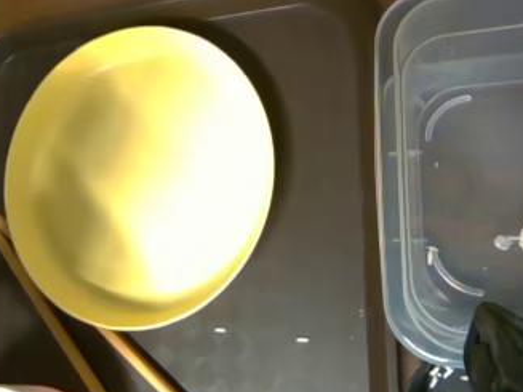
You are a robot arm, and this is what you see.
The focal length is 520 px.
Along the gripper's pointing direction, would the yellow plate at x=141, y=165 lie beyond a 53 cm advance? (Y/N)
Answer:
N.
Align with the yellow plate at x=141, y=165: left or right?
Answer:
Left.
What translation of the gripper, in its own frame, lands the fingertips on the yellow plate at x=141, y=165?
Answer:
Left by 4.1 cm / down by 7.3 cm / forward by 23.0 cm.
